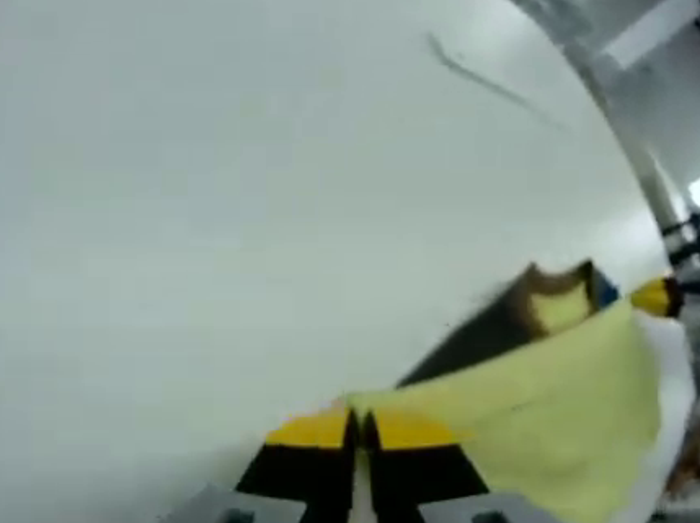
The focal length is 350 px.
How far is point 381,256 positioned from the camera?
0.158 meters

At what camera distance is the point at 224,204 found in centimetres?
13.1

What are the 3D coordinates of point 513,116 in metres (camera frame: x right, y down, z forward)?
(0.165, -0.149, 0.304)

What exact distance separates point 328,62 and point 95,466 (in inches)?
9.29

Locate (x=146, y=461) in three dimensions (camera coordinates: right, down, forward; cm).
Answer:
(-6.7, 6.5, 8.4)

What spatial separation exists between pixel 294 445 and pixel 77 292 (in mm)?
88

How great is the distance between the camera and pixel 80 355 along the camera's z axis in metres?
0.086

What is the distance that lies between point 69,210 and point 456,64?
32.8cm

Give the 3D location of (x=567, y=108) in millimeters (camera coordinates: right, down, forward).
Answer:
(366, -262, 462)

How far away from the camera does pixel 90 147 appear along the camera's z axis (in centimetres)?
10.8

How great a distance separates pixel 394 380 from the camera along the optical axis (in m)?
0.138

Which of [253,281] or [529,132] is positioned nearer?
[253,281]

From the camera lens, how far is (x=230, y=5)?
175 mm

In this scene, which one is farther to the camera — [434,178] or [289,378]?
[434,178]

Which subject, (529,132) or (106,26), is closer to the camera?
(106,26)

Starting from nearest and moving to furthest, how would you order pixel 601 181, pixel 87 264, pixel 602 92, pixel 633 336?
pixel 87 264 → pixel 633 336 → pixel 601 181 → pixel 602 92

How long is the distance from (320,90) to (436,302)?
132mm

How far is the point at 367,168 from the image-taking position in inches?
6.87

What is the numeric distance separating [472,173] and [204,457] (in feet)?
0.725

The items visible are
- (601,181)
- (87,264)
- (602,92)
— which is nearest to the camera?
(87,264)

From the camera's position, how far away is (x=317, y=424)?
101 millimetres

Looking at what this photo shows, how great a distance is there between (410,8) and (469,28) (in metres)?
0.121

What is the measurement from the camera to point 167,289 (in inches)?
4.29
